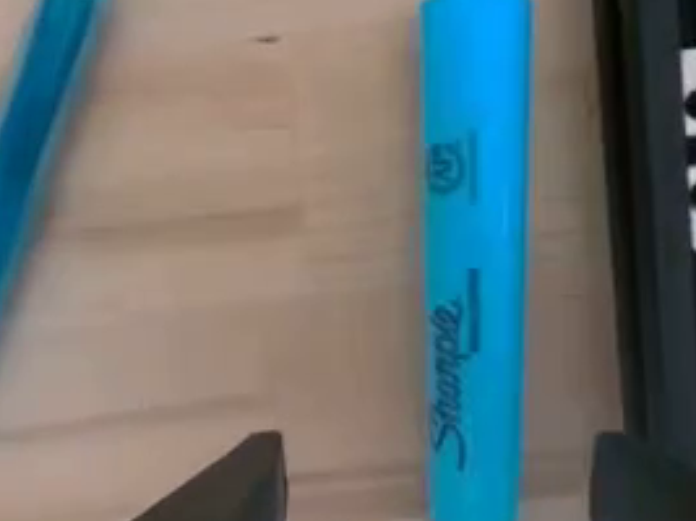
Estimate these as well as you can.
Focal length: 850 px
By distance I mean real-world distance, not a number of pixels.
The Euclidean distance from point x=178, y=50 to point x=522, y=339 measures 79 mm.
The Euclidean distance from point x=538, y=337 to point x=100, y=175 measures 87 mm.
The Euclidean distance from point x=342, y=22 to point x=74, y=58 measures 47 mm.
The camera is separated from point x=186, y=425 by 160 mm.
Point x=178, y=50 sits 153 mm from the camera.
The distance between the camera and point x=74, y=58 comes out to 146 mm.
From where the picture was taken, point x=522, y=339 is about 145 mm away.
